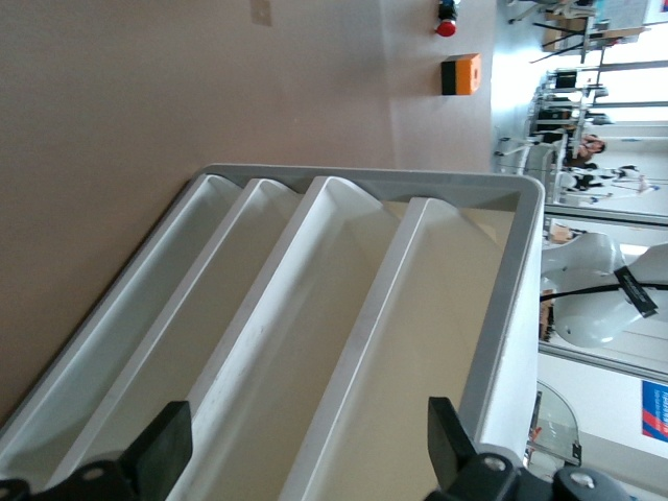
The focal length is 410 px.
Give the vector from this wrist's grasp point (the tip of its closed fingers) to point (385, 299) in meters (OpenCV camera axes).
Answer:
(0.037, -0.038, 0.061)

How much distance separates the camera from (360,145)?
627mm

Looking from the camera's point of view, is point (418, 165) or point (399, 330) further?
point (418, 165)

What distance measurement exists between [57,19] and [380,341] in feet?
0.950

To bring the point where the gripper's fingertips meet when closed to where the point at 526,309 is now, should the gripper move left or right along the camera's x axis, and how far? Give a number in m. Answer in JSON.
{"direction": "right", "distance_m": 0.114}

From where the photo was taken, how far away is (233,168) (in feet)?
1.203

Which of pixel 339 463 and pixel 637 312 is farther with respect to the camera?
pixel 637 312

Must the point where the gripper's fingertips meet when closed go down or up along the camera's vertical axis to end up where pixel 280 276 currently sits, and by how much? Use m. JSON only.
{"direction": "up", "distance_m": 0.049}

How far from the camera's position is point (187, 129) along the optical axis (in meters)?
0.356

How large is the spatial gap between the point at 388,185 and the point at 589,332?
2.036ft

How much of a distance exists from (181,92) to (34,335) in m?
0.220

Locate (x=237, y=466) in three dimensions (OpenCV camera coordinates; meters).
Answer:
(-0.056, 0.117, 0.223)

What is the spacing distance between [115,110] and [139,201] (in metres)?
0.071

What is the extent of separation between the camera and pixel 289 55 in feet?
1.490

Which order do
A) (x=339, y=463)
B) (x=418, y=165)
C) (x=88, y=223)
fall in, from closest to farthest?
1. (x=339, y=463)
2. (x=88, y=223)
3. (x=418, y=165)

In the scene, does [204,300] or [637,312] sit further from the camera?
[637,312]

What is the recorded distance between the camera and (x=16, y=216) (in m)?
0.257

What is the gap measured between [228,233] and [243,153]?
0.492ft

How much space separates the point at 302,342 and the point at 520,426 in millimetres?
192

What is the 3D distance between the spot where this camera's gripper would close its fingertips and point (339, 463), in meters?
0.053

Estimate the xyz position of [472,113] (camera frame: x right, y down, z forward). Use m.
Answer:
(0.383, -0.403, 1.143)

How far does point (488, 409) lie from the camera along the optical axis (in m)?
0.167

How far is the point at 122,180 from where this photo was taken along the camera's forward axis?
0.313 m

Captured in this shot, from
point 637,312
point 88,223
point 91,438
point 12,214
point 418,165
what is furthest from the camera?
point 418,165

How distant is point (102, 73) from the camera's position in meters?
0.288

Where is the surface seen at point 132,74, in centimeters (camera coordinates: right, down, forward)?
(-15.7, -13.8, 30.7)

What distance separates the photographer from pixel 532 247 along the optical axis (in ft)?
0.680
